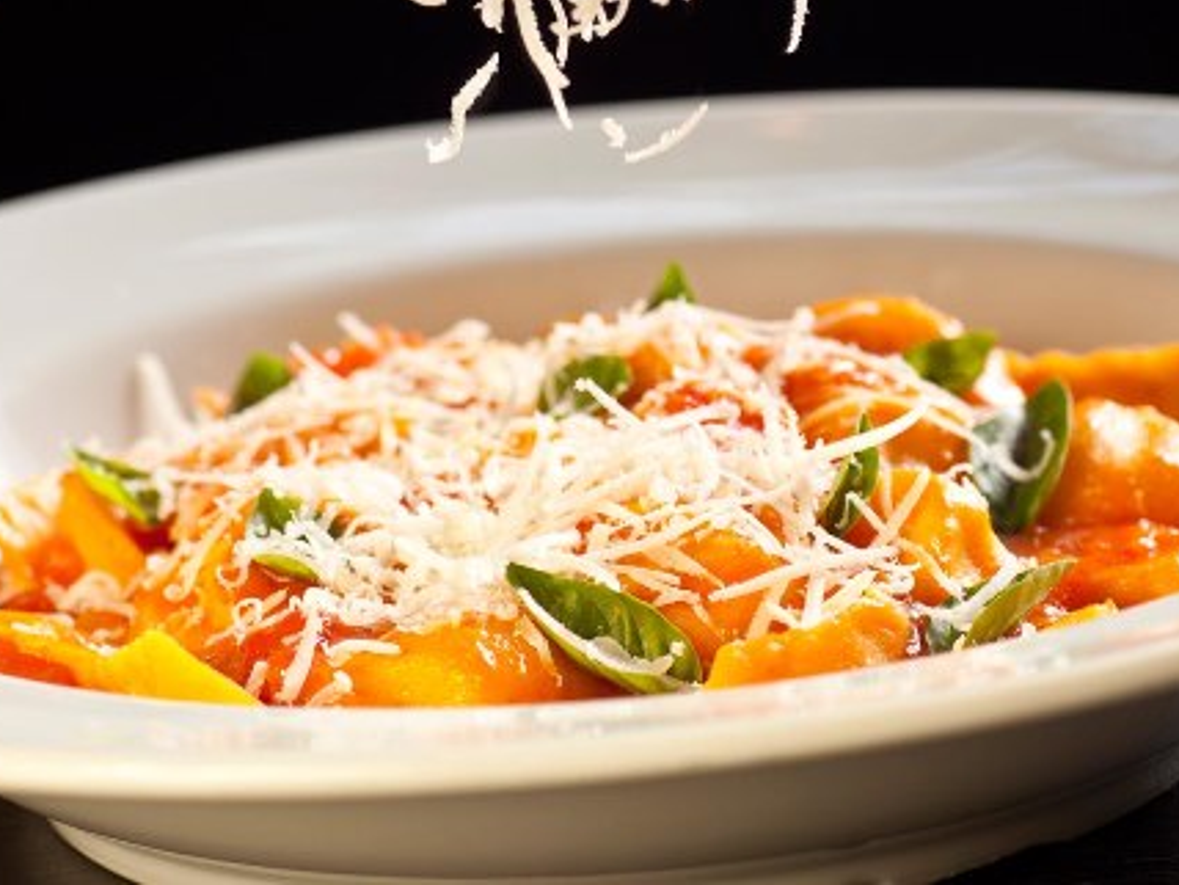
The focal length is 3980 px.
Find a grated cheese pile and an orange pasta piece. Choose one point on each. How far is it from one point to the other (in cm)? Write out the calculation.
Grated cheese pile: pixel (516, 483), depth ≈ 49.4 cm
Orange pasta piece: pixel (461, 668), depth ≈ 44.9 cm
Gap across the image ≈ 1.8 cm
Depth gap = 49.4 - 44.9 = 4.5 cm
Distance = √(gap across the image² + depth gap²) = √(1.8² + 4.5²) = 4.8 cm
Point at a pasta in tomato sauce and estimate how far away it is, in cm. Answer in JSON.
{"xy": [626, 511], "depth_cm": 47.0}
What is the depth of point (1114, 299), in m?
0.606
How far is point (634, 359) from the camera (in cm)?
53.8
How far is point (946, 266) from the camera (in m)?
0.622
